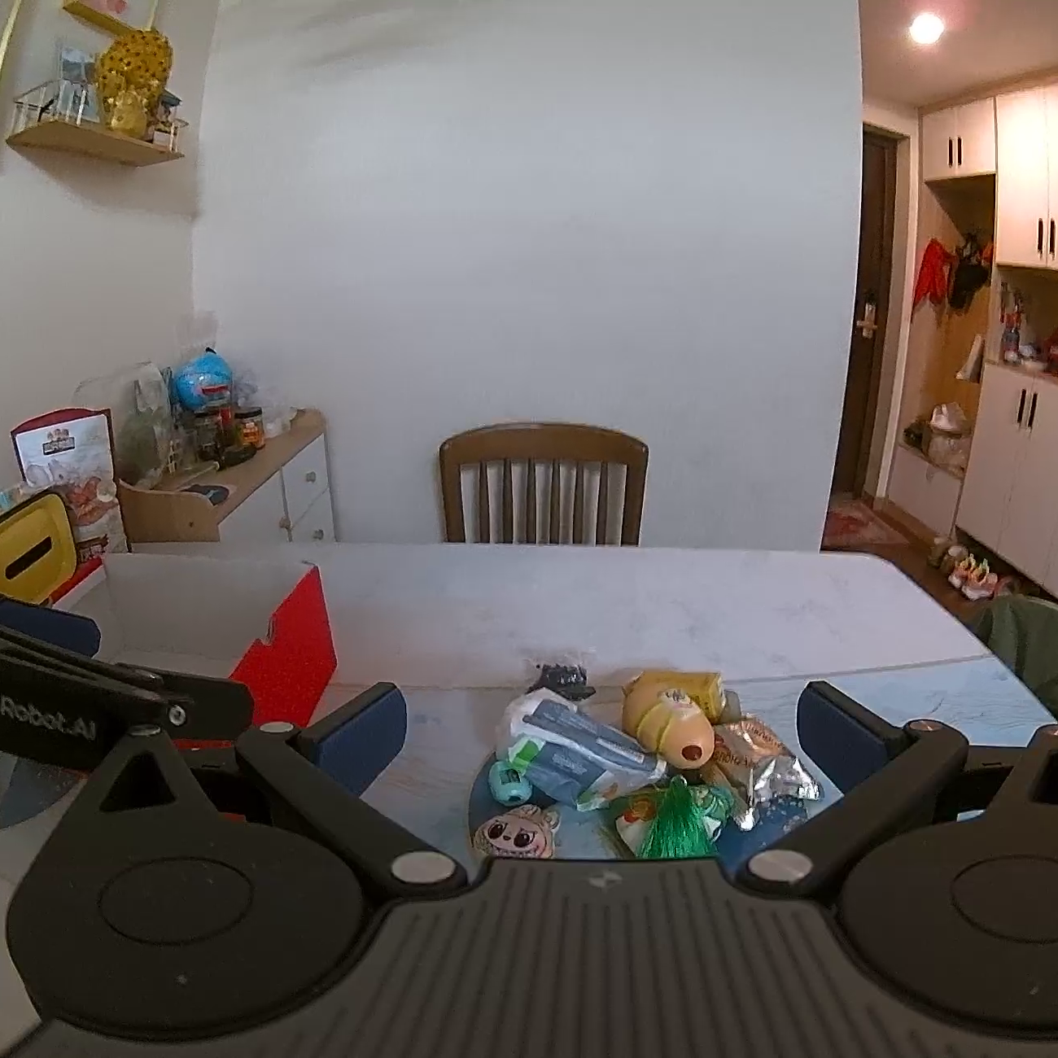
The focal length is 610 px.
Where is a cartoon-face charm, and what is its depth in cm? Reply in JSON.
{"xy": [516, 832], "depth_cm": 34.8}
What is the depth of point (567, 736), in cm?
38.1
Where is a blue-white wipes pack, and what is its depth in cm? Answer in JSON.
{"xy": [589, 749], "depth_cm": 37.7}
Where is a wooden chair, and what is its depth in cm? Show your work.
Location: (544, 485)
Opposite edges: (439, 481), (646, 486)
Apparent span = √((646 − 439)² + (486 − 481)²) = 207 px
Physical span ≈ 45.2 cm
Depth = focal length × physical span ÷ apparent span = 610 × 45.2 ÷ 207 = 133.2 cm
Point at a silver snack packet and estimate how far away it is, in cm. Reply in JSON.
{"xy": [764, 766], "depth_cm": 39.6}
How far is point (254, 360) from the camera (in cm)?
125.2
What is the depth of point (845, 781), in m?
0.10
